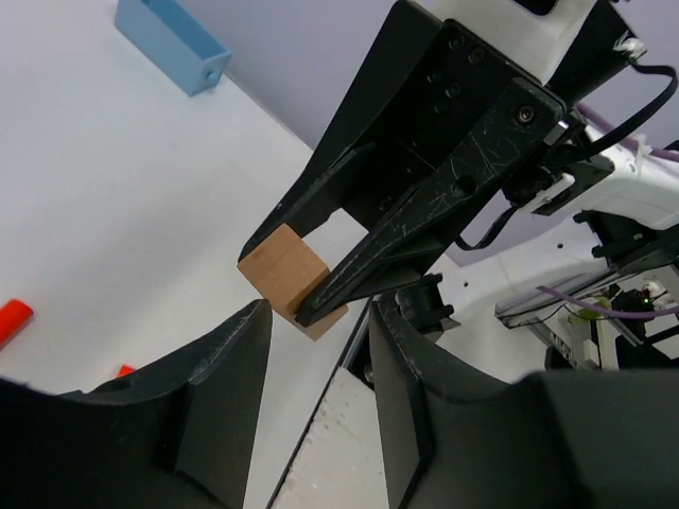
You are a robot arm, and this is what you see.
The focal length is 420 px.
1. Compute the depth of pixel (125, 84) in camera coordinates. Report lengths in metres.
0.621
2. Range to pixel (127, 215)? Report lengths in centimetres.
51.7
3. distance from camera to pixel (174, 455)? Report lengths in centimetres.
6.5
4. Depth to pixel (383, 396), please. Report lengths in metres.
0.110
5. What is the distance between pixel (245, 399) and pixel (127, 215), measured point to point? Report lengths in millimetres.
477
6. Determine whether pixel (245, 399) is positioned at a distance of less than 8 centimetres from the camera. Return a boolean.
false
